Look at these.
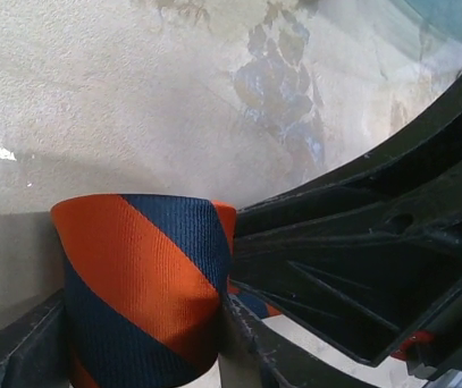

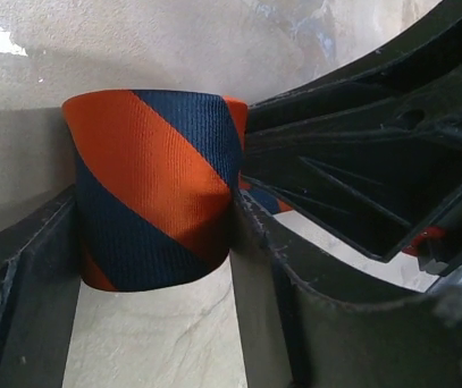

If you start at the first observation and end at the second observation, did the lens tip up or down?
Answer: down
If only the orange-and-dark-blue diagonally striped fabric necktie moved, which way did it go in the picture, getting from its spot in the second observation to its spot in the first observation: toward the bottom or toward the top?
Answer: toward the bottom
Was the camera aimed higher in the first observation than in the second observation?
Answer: yes
